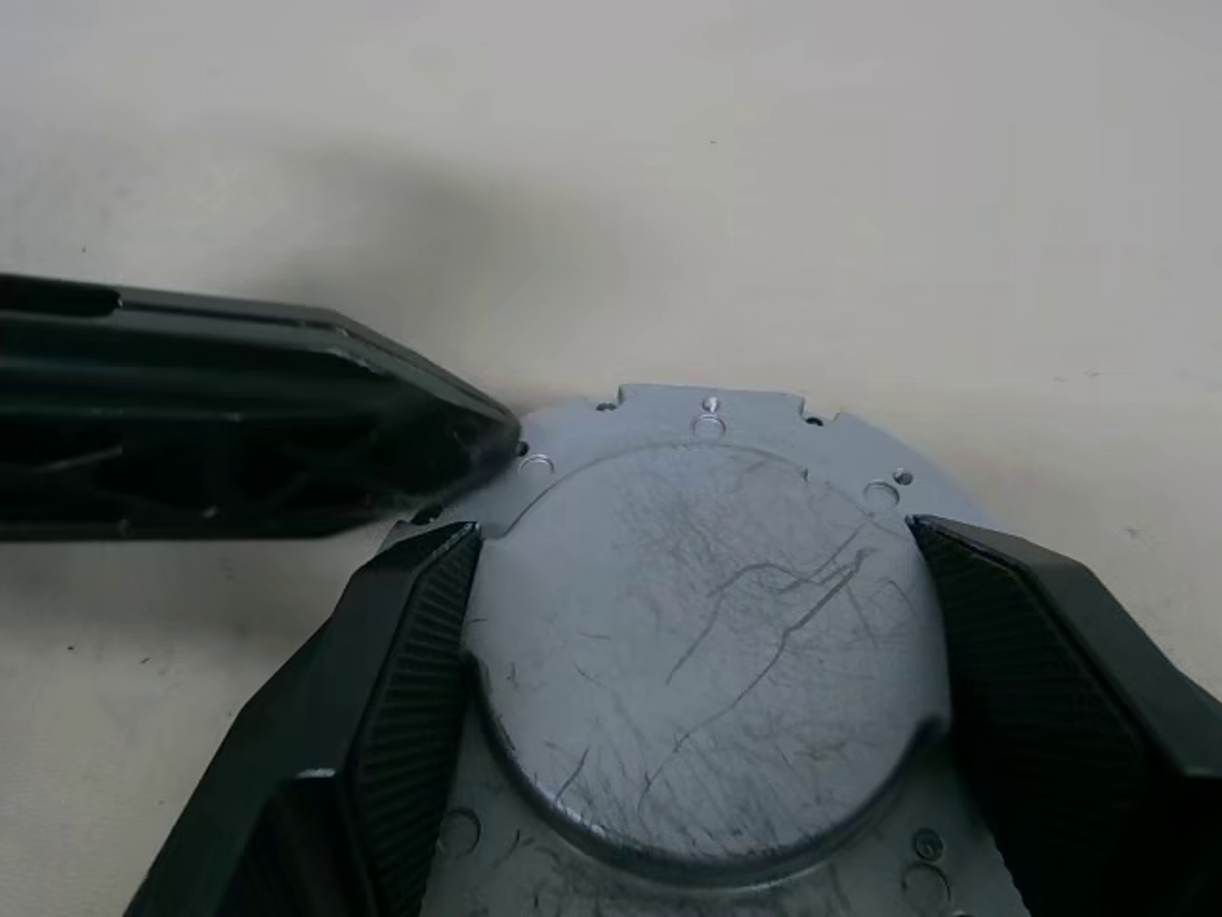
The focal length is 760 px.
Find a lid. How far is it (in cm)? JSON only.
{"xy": [167, 415], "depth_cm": 8.3}
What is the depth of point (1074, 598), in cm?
7.0
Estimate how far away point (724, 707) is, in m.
0.082
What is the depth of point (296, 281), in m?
0.161
